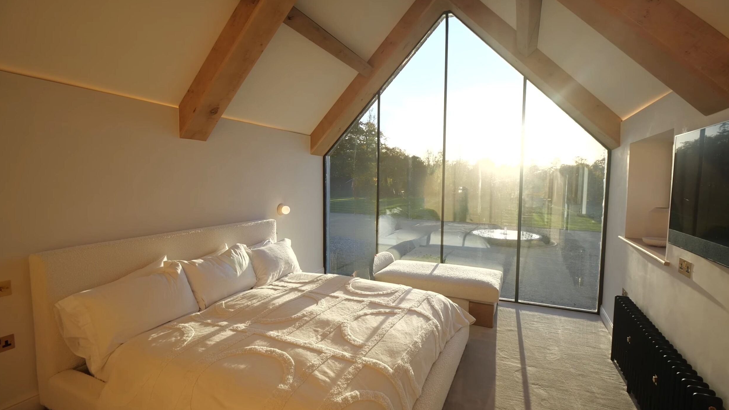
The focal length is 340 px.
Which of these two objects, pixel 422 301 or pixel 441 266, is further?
pixel 441 266

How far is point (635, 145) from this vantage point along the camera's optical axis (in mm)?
2959

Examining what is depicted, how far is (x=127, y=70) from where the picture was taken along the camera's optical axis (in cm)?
251

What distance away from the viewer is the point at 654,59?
1945 mm

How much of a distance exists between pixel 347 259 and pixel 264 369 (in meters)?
3.47

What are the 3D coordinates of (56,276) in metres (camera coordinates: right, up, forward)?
(-1.95, -0.45, 2.18)

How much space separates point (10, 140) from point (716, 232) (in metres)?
3.87

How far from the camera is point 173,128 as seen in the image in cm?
301

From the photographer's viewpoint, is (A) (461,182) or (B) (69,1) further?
(A) (461,182)

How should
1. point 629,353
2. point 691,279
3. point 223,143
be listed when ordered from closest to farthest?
1. point 691,279
2. point 629,353
3. point 223,143

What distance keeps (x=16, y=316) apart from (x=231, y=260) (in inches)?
53.1

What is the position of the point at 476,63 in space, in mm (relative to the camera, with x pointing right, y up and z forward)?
(1402, 1774, 4248)

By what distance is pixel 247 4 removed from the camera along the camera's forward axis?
2.54 metres

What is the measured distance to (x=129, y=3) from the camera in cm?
217

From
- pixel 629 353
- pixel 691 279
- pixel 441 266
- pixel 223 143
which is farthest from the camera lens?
pixel 441 266

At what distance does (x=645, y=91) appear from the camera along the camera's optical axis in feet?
8.41

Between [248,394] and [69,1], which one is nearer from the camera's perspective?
[248,394]

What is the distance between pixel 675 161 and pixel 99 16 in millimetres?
3714

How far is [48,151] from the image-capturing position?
224 cm

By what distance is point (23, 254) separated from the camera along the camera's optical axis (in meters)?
2.16

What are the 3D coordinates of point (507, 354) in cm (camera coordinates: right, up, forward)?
(128, -134, 302)

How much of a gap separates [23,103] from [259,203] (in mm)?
2184

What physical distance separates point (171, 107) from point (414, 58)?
10.0 ft
